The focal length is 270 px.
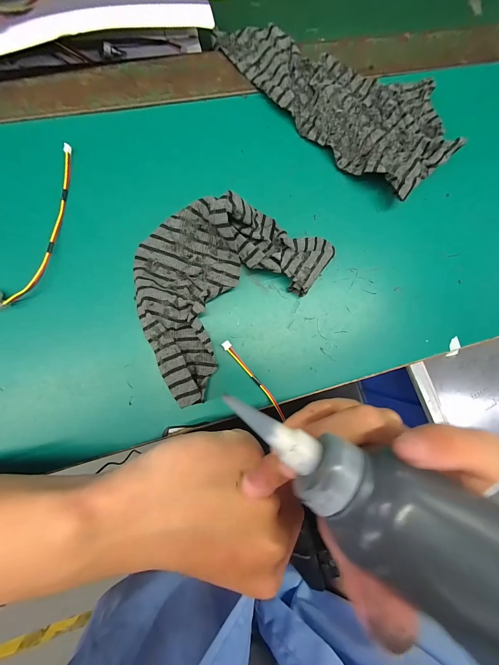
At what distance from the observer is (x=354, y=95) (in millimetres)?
271

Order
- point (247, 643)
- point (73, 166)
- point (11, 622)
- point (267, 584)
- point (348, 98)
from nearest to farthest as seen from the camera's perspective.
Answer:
point (267, 584) → point (247, 643) → point (73, 166) → point (348, 98) → point (11, 622)

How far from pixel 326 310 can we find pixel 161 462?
0.192m

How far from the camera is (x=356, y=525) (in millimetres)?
98

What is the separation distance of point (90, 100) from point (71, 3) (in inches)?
2.42

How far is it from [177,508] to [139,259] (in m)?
0.197

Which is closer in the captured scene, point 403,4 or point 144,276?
point 144,276

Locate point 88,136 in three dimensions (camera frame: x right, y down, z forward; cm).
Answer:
(-14.6, -17.8, 24.2)

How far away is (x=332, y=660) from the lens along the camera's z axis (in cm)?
20.3

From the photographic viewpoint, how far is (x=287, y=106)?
26.4cm

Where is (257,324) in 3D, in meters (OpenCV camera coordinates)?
(0.007, -0.007, 0.252)

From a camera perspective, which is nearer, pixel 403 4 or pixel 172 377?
pixel 172 377

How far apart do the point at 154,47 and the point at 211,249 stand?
0.732 ft

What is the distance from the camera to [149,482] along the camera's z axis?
5.64 inches

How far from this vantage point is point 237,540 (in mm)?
136

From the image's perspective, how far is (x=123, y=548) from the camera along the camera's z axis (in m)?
0.132

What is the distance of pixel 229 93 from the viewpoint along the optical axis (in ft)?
0.870

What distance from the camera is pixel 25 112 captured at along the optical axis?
0.784ft

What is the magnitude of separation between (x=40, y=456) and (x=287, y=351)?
0.721 ft

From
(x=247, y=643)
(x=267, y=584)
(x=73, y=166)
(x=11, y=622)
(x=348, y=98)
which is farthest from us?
(x=11, y=622)

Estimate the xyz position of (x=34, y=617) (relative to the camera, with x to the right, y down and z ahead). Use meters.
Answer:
(-1.032, 1.367, 1.282)

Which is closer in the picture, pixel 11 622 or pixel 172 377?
pixel 172 377

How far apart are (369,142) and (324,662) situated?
446 millimetres
